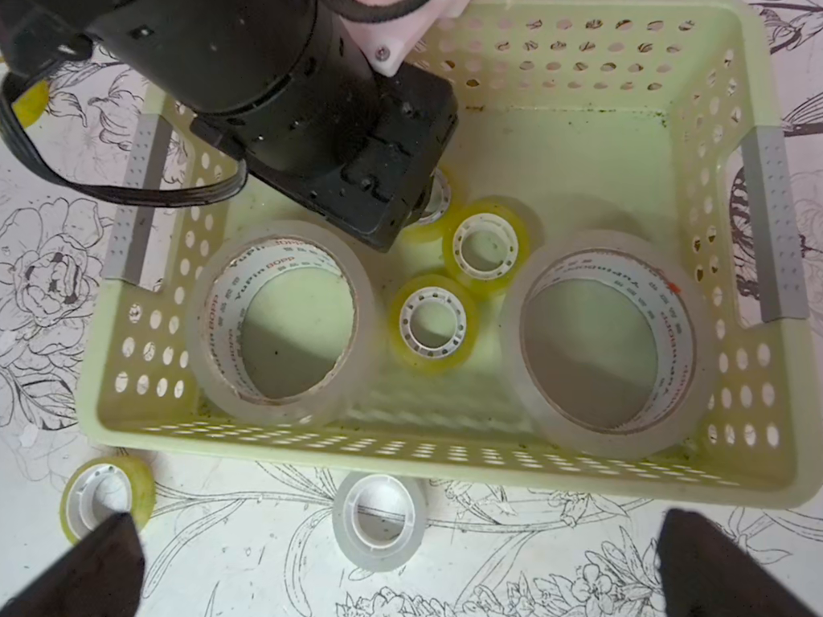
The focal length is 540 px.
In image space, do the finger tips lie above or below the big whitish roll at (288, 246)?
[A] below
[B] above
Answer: [A]
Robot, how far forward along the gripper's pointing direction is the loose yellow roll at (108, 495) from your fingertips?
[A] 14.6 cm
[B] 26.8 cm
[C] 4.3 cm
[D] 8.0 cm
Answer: [A]
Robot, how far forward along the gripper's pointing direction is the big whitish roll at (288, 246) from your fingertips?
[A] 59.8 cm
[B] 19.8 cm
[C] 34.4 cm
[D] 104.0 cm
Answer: [B]
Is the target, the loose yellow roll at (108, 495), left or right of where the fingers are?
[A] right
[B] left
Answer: [B]
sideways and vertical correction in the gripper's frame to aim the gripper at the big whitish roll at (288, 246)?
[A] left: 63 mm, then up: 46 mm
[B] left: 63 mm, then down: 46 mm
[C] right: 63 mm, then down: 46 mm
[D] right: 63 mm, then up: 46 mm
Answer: [B]
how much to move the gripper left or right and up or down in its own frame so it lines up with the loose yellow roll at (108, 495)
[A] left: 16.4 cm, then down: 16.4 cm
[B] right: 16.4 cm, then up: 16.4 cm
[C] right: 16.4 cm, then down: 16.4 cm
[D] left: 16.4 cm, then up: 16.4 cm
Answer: [A]
